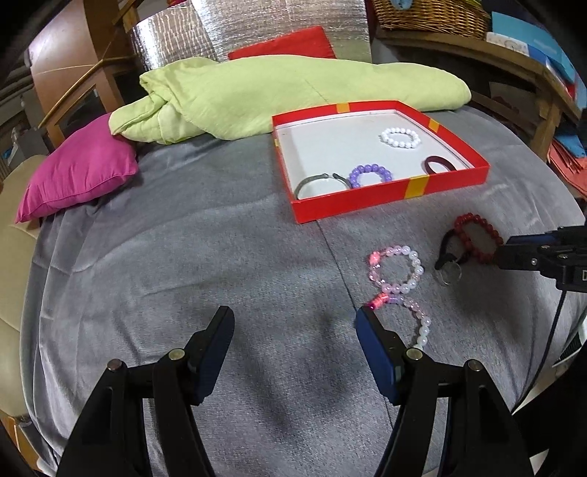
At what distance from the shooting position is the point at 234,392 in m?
0.139

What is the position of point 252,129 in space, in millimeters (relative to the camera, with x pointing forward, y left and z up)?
(390, 80, 241)

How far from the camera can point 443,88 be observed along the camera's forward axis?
33.0 centimetres

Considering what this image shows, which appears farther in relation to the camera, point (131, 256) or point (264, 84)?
point (264, 84)

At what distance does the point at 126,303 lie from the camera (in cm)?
20.7

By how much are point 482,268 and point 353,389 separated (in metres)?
0.156

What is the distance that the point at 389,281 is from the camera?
169mm

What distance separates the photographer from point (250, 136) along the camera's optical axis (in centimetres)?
40.2

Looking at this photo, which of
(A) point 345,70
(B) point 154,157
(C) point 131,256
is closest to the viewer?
(C) point 131,256

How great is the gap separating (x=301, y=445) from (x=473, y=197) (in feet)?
0.996

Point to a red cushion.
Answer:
(286, 44)

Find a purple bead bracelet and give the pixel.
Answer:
[369,175]

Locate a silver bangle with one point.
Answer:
[319, 182]

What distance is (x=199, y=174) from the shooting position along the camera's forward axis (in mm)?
347

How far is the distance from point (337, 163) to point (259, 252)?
16.0 centimetres

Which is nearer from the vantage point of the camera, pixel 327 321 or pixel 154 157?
pixel 327 321

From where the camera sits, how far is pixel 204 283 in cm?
20.2

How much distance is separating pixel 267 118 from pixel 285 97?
5.5 cm

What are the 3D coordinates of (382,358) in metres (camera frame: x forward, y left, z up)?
(0.077, -0.035, -0.042)

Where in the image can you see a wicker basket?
(433, 14)

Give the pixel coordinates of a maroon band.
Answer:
(440, 165)

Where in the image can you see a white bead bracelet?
(399, 137)

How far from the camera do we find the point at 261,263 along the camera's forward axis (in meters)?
0.205
